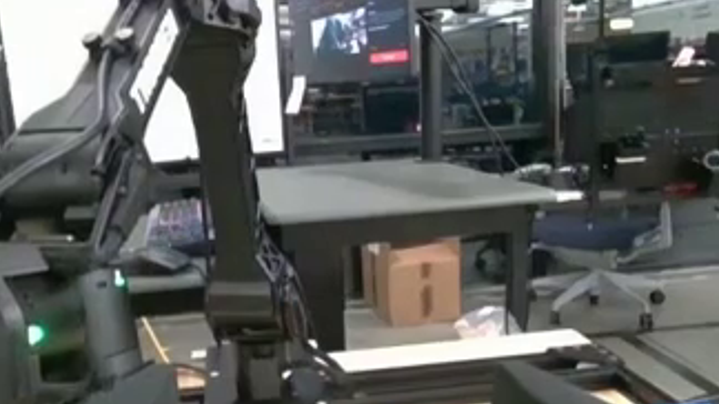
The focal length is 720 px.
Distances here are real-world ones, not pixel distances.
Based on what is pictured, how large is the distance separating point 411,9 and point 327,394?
1.988ft

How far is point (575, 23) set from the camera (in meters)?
3.80

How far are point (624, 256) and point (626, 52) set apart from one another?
1.41 meters

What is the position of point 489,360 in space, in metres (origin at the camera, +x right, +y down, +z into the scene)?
(0.140, 0.175, 0.796)

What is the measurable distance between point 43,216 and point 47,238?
21 millimetres

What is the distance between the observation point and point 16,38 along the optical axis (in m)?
2.88

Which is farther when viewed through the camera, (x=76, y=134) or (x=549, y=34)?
(x=549, y=34)

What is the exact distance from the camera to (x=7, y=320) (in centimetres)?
28.5

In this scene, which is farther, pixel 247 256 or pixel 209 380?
pixel 209 380

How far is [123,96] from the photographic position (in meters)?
0.38

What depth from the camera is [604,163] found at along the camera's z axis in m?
2.29

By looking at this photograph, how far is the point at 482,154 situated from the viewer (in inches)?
145.38

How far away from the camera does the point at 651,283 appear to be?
3.65 m

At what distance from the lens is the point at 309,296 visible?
3.508ft

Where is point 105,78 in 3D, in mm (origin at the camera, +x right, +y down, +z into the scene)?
(-141, -68, 387)

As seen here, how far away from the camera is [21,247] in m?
0.31

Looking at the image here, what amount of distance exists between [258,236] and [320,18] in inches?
30.79

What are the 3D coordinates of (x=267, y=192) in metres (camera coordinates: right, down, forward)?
(-0.173, -0.018, 1.321)

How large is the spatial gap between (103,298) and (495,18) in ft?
11.85

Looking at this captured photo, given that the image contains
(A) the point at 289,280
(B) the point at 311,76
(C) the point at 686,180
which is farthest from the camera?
(C) the point at 686,180

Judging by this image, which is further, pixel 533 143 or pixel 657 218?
pixel 533 143

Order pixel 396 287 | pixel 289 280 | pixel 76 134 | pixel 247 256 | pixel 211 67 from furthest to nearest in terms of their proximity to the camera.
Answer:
pixel 396 287
pixel 289 280
pixel 247 256
pixel 211 67
pixel 76 134

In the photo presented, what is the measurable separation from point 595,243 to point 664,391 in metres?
2.79
